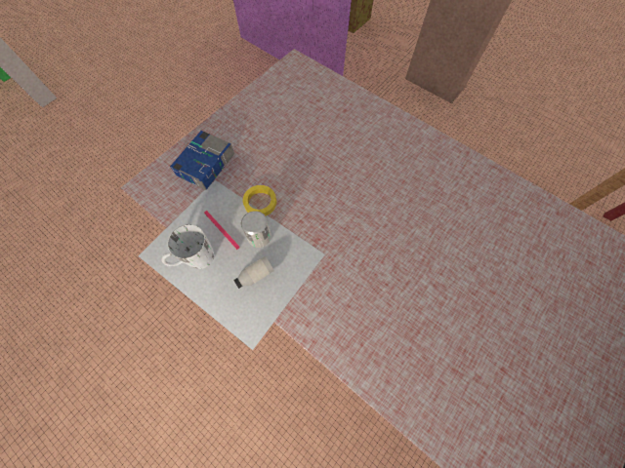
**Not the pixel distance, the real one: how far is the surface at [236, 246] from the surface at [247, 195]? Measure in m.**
0.177

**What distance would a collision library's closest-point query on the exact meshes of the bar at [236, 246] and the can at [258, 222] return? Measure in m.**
0.031

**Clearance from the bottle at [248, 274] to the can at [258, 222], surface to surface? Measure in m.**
0.042

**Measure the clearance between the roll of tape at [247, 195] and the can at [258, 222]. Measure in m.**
0.034

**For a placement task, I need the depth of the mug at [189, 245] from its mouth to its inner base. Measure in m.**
0.117

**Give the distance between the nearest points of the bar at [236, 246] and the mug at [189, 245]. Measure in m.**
0.051

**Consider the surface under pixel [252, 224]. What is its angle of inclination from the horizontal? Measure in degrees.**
0

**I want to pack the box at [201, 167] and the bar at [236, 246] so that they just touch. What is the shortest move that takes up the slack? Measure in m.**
0.087

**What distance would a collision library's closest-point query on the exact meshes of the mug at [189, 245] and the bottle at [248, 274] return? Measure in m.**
0.096

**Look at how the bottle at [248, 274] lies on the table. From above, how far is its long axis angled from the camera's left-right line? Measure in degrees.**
34

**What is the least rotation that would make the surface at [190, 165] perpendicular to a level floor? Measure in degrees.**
90

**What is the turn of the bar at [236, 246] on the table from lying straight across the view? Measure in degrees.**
47

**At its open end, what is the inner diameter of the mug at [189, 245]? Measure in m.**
0.097

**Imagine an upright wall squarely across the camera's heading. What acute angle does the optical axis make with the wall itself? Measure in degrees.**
24

